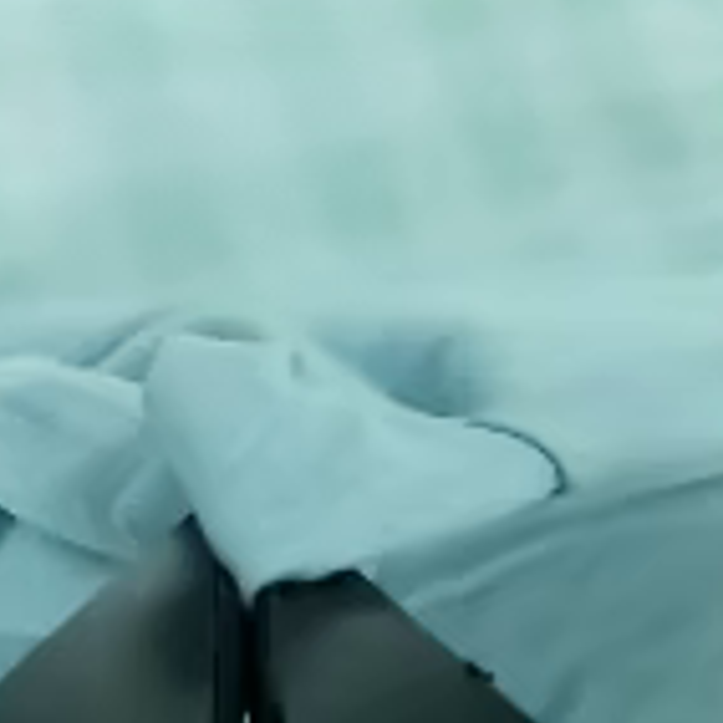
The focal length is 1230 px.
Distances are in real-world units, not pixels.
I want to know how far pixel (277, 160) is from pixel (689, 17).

23.3 centimetres

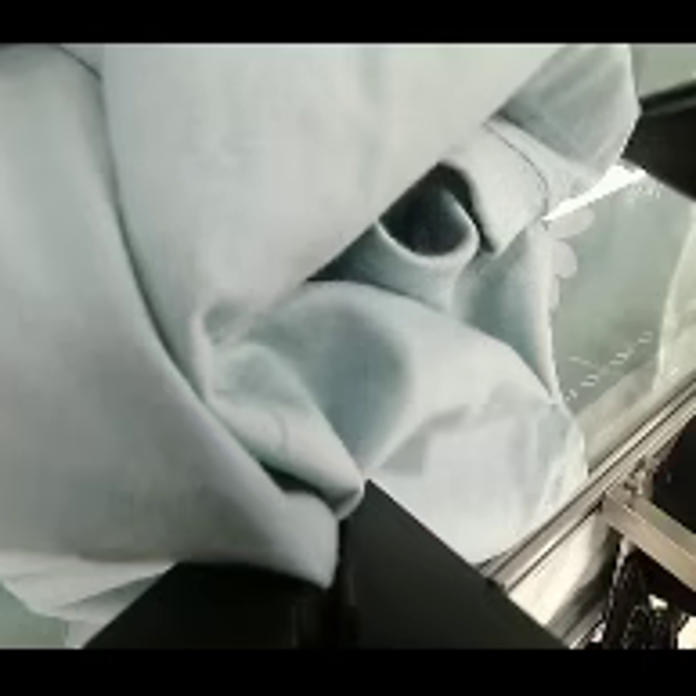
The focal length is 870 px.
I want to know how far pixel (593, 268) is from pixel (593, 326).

3.5 centimetres

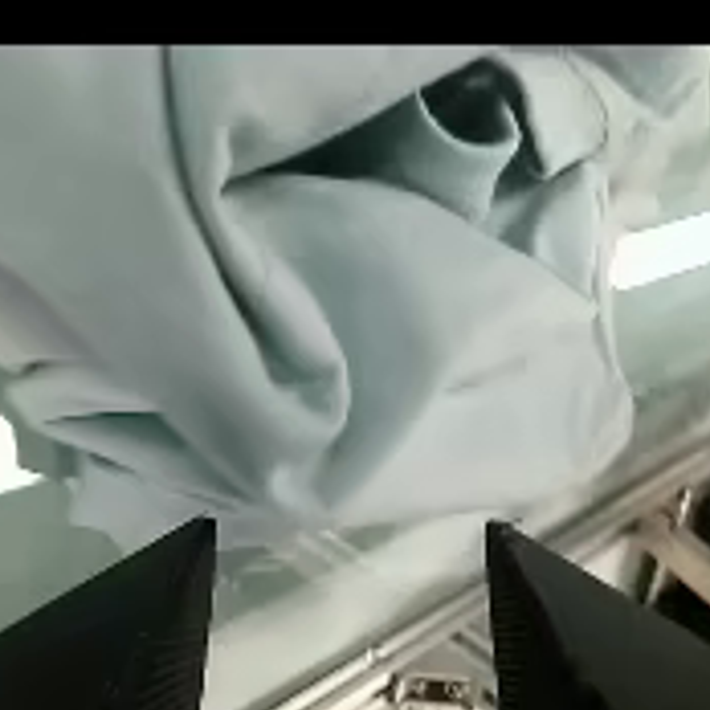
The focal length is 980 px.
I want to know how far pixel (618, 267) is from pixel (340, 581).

18.1 centimetres

